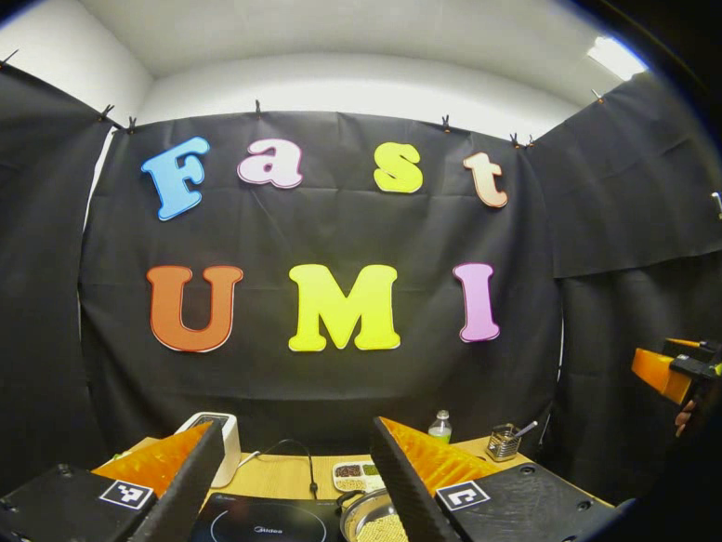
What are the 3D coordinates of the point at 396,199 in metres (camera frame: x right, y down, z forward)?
(0.141, -0.309, 1.102)

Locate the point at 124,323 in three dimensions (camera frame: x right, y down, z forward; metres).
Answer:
(-0.772, 0.188, 0.739)

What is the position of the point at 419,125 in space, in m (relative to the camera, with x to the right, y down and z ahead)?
(0.306, -0.771, 1.234)

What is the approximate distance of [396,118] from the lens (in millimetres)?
1208

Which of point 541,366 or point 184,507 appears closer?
point 184,507

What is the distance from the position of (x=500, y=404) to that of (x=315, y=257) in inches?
36.35

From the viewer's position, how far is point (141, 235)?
0.839 metres

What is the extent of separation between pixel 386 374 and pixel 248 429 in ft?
1.578

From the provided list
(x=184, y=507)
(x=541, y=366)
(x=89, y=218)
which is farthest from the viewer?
(x=541, y=366)

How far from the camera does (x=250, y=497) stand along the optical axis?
1.407 ft

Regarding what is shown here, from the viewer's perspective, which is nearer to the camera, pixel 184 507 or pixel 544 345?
pixel 184 507

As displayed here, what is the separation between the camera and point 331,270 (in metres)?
0.974

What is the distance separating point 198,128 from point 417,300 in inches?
46.73

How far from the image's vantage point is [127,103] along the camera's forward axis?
93.4 centimetres

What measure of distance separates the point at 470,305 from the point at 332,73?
1.458 m

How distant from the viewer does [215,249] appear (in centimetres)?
90.4

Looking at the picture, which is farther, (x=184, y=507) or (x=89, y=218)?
(x=89, y=218)

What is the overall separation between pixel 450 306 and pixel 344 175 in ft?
2.173

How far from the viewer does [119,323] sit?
731 millimetres

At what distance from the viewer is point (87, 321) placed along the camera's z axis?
682 millimetres

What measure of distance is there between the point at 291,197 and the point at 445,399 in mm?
960

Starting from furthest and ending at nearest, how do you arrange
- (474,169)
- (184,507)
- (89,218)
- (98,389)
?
(474,169) > (89,218) > (98,389) > (184,507)

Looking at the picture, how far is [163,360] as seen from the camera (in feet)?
2.450
